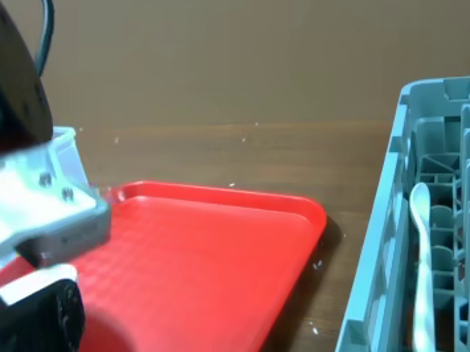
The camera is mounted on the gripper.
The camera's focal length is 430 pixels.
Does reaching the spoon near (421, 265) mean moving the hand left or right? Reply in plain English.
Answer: With respect to the fingers, the spoon near (421, 265) is located on the right.
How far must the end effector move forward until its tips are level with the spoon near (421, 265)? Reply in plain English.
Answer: Measured along the approach axis, the fingertips are short of the spoon near (421, 265) by 16.1 cm.
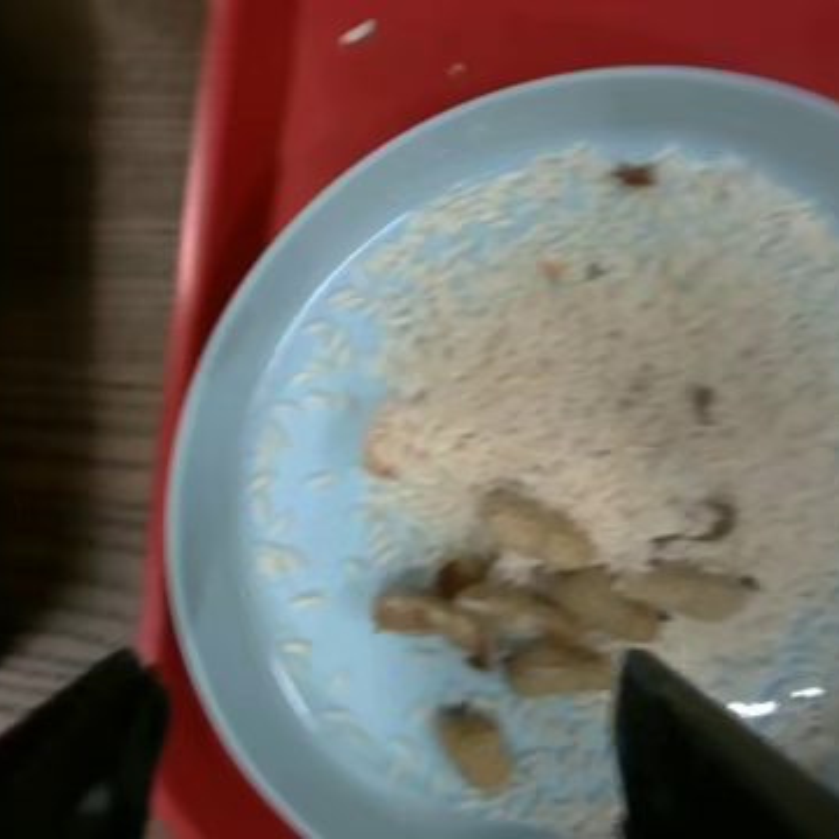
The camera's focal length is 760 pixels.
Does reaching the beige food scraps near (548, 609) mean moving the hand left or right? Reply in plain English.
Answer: With respect to the fingers, the beige food scraps near (548, 609) is located on the right.
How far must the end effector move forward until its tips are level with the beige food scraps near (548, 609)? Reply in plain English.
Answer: Measured along the approach axis, the fingertips are short of the beige food scraps near (548, 609) by 5.8 cm.
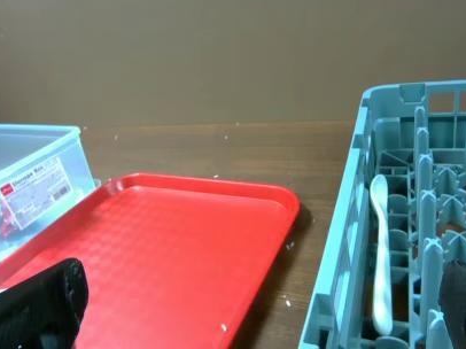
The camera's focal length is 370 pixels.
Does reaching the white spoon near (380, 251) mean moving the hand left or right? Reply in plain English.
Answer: With respect to the fingers, the white spoon near (380, 251) is located on the right.
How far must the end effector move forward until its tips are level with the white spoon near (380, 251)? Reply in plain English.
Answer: Measured along the approach axis, the fingertips are short of the white spoon near (380, 251) by 15.5 cm.
